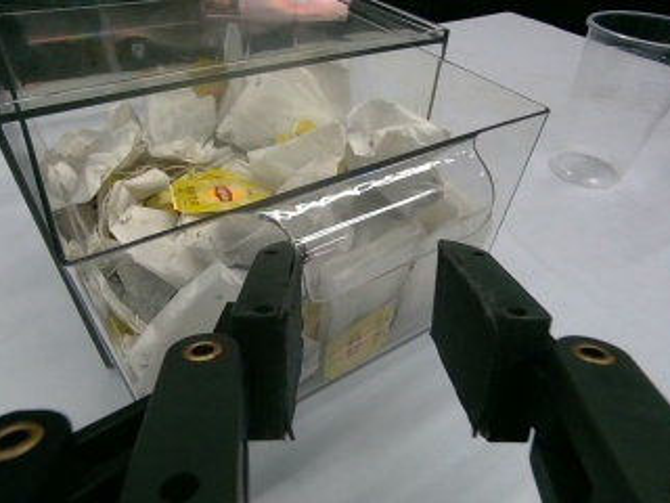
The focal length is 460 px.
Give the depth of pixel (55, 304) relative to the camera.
The camera is 207 mm from pixel (55, 304).

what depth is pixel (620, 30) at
285 mm.

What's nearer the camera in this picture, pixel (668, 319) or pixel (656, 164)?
It looks like pixel (668, 319) is nearer.

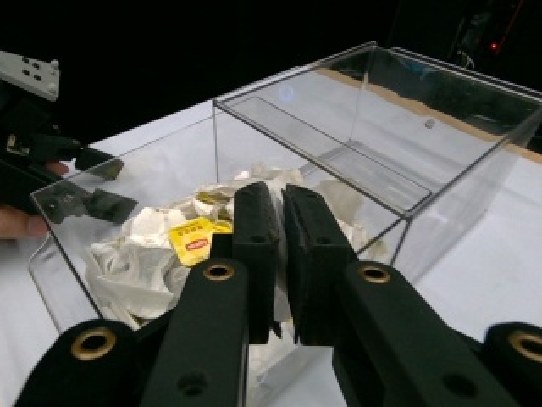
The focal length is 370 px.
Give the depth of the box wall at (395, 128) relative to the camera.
The camera is 371 mm from the box wall at (395, 128).

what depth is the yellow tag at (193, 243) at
225 mm.

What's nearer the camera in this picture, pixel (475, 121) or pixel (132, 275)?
It looks like pixel (132, 275) is nearer.

